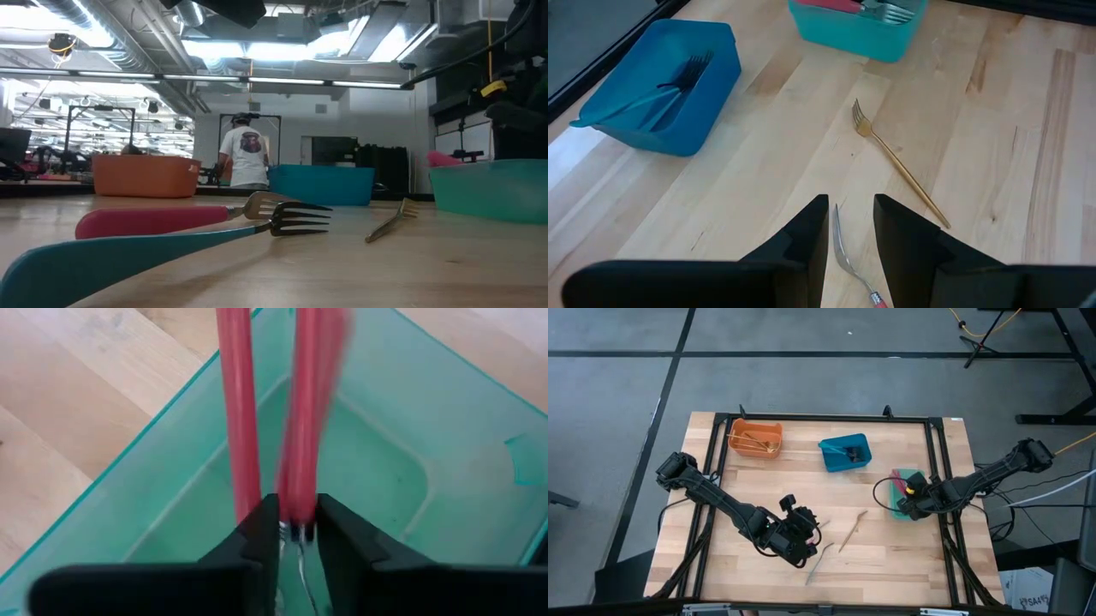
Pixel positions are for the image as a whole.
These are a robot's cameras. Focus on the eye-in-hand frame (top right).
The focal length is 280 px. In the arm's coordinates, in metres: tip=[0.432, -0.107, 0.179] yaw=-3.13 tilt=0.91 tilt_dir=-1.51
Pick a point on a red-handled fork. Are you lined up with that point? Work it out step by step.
Red-handled fork: at (840, 250)
Spot straight below the gripper: (845, 277)
Offset right in the picture ≈ -0.005 m
Offset up in the picture ≈ 0.025 m
Picture right, in the arm's axes = (cos(yaw), sin(yaw)) = (cos(-3.13), sin(-3.13)) = (-1.000, -0.012)
Picture up, in the arm's axes = (-sin(yaw), cos(yaw)) = (0.012, -1.000)
Move = offset right × picture right + offset up × picture up = -0.005 × (-1.000, -0.012) + 0.025 × (0.012, -1.000) = (0.005, -0.025) m
Goal = tip + move = (0.432, -0.107) + (0.005, -0.025) = (0.437, -0.132) m
Distance to move = √(0.005² + (-0.025)²) = 0.025 m
Lined up (within 0.02 m)? 0.025 ≥ 0.02, so no
